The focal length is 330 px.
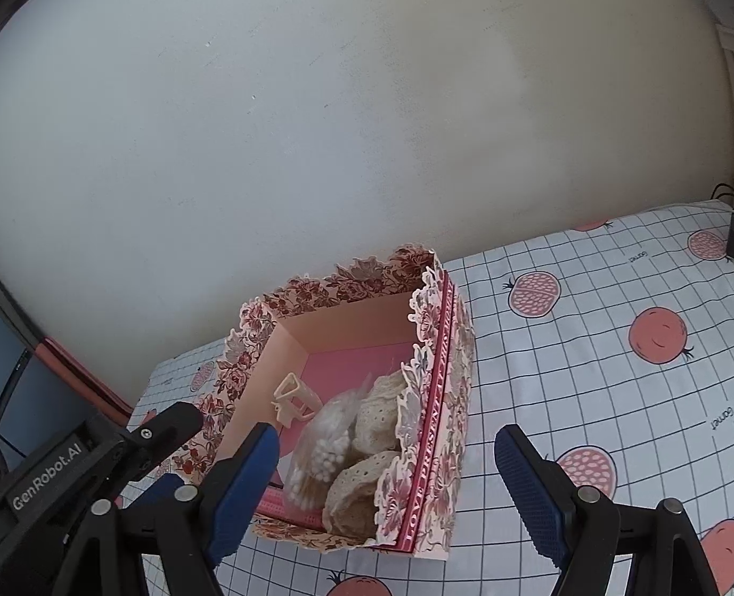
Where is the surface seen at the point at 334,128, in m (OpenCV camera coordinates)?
(-0.043, -0.217, 0.373)

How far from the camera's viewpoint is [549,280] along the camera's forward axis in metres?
0.30

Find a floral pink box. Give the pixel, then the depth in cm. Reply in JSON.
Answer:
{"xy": [432, 388], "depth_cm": 20.0}

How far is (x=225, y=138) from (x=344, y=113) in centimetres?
17.3

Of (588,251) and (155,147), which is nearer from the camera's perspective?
(588,251)

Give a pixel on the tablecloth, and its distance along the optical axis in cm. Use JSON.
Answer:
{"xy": [618, 388], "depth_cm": 19.2}

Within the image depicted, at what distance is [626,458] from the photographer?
152 millimetres

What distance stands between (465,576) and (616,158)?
20.71 inches

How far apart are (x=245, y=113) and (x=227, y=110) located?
3.0 centimetres

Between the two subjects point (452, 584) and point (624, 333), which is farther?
point (624, 333)

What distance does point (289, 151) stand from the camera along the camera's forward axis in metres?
0.40

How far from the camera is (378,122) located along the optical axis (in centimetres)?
36.8

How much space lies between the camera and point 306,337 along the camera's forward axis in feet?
1.31

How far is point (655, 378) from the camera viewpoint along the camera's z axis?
177mm

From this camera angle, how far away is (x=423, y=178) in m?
0.42

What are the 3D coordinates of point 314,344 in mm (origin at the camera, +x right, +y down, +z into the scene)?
(-66, 57, 399)

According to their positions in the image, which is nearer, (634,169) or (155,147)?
(634,169)

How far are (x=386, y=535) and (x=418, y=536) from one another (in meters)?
0.03

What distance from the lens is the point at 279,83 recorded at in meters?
0.34
